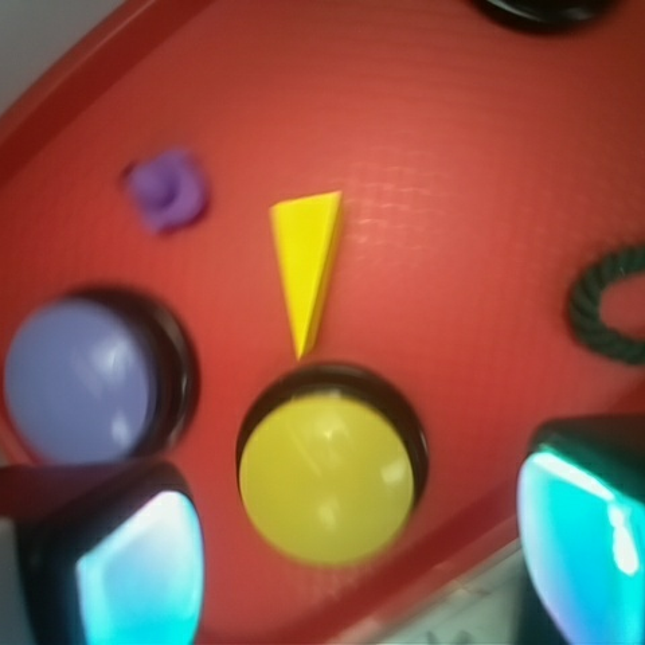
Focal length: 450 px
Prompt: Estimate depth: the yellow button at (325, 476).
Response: About 17.8 centimetres.

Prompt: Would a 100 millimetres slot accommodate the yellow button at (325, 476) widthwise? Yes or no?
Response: Yes.

